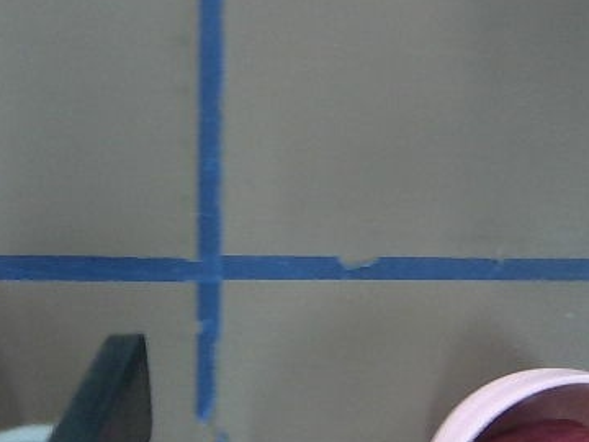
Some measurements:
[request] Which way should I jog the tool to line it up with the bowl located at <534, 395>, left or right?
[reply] Right
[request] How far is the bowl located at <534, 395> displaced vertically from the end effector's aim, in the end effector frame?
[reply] Down: 3.4 inches
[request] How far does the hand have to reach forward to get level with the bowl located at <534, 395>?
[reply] 5.7 inches
